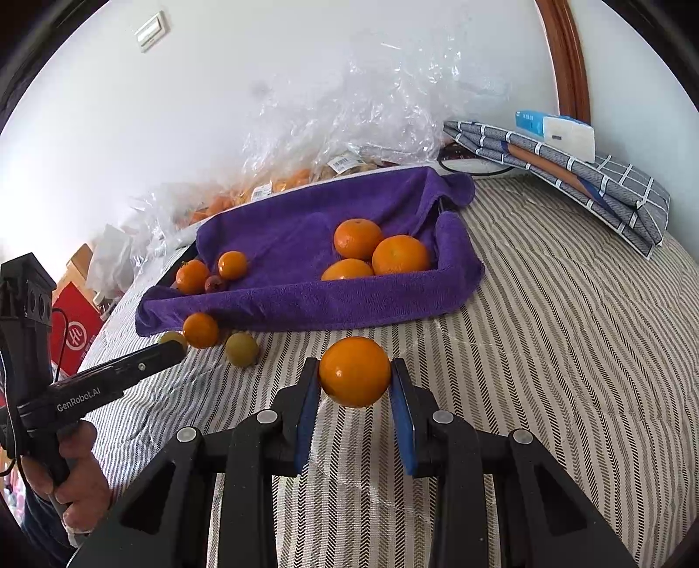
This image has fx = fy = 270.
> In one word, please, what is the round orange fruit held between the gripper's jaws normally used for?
Eating
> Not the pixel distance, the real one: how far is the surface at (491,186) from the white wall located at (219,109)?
about 521 millimetres
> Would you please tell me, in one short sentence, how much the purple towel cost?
I'm afraid the photo doesn't show what the towel cost.
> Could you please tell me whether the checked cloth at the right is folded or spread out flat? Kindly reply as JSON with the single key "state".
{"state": "folded"}
